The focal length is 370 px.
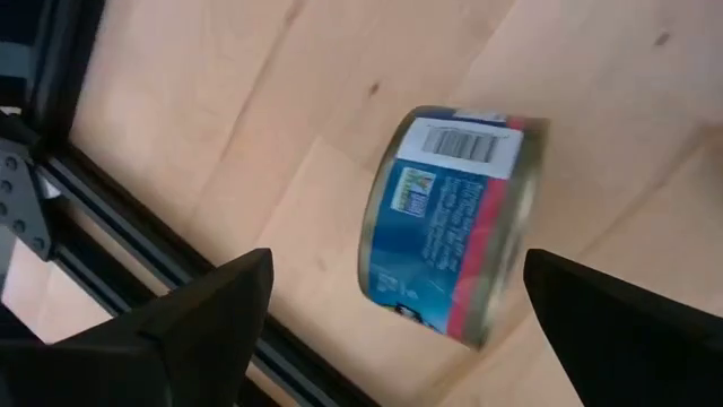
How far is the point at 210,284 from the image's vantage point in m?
0.083

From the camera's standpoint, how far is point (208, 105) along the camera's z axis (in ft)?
0.718

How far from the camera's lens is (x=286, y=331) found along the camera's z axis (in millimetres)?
235

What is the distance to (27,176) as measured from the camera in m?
0.250

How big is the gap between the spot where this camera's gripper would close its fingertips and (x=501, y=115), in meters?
0.059

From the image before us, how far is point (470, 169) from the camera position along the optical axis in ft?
0.338

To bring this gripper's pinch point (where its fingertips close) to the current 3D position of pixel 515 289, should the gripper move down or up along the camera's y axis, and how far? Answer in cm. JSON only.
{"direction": "down", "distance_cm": 2.3}

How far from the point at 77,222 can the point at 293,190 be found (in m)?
0.192

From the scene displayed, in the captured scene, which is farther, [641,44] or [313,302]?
[313,302]

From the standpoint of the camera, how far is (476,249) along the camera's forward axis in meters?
0.099

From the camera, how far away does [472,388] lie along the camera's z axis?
0.203 meters

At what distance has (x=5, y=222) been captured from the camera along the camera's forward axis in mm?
276

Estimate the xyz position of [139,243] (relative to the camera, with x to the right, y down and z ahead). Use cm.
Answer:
(-15.1, 2.4, 24.3)

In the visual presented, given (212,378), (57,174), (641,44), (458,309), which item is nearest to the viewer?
(212,378)

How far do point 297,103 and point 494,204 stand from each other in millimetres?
136

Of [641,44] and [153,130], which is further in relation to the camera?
[153,130]

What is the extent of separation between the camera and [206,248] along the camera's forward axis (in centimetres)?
24.5

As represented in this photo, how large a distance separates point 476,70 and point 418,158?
0.269ft

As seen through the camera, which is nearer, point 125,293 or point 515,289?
point 515,289

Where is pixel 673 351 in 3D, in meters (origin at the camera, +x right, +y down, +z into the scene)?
(0.051, 0.024, 0.059)

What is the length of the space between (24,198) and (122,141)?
0.087 metres

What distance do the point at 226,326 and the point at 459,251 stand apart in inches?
2.42

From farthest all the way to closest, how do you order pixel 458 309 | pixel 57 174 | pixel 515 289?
pixel 57 174
pixel 515 289
pixel 458 309

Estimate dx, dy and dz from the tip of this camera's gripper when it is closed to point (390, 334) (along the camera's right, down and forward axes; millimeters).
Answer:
(5, 55, 103)

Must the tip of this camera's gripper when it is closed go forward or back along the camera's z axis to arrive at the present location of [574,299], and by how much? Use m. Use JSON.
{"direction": "back", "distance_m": 0.026}

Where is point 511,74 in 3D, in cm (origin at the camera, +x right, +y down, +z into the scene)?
(6.5, -5.9, 16.2)

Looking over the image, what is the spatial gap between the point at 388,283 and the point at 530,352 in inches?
4.72
